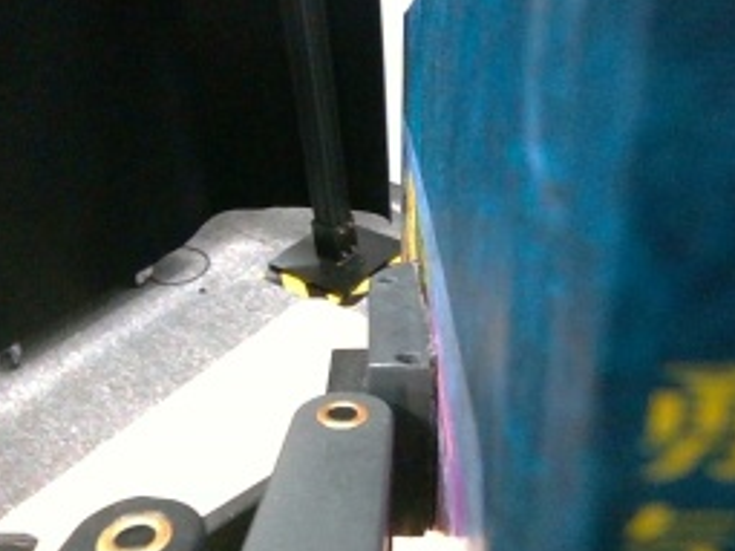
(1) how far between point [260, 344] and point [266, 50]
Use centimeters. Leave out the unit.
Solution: 109.0
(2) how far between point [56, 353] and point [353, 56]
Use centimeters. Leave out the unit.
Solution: 107.4
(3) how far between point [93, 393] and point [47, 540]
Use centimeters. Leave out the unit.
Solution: 107.8
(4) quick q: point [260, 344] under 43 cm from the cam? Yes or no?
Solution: no
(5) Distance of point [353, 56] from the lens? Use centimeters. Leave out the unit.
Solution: 151.4
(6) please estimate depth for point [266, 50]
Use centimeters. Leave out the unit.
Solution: 154.5
